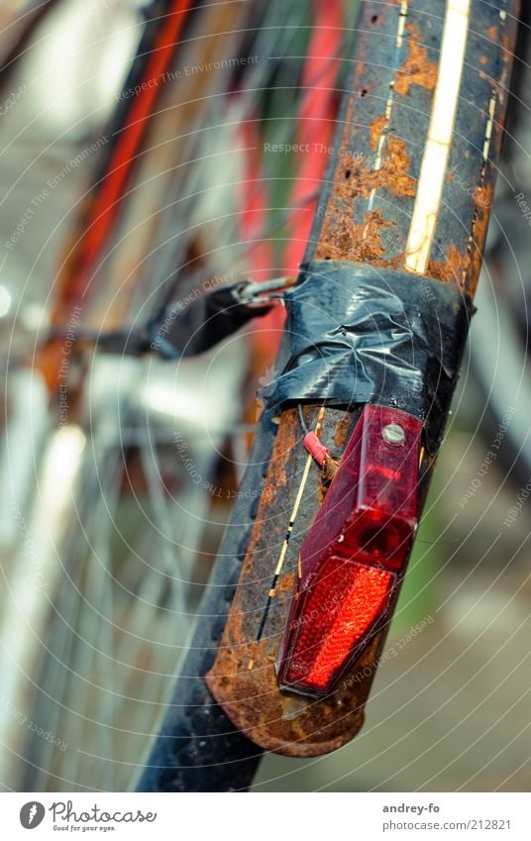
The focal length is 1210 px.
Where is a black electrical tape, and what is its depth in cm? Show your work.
Location: (372, 342)
Edge pixels: (287, 330), (462, 352)
Size in pixels = sqrt((462 - 287)**2 + (352 - 330)**2) = 176 px
Physical size ~ 5.9 cm
Depth = focal length * physical size / size in pixels = 1210 * 5.9 / 176 = 40.6 cm
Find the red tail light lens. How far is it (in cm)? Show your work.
Location: (354, 552)
Edge pixels: (306, 692), (399, 411)
Size in pixels = sqrt((399 - 306)**2 + (692 - 411)**2) = 296 px
Physical size ~ 9.1 cm
Depth = focal length * physical size / size in pixels = 1210 * 9.1 / 296 = 37.2 cm
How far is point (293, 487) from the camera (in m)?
0.40
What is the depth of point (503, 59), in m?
0.44
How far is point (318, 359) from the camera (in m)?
0.40
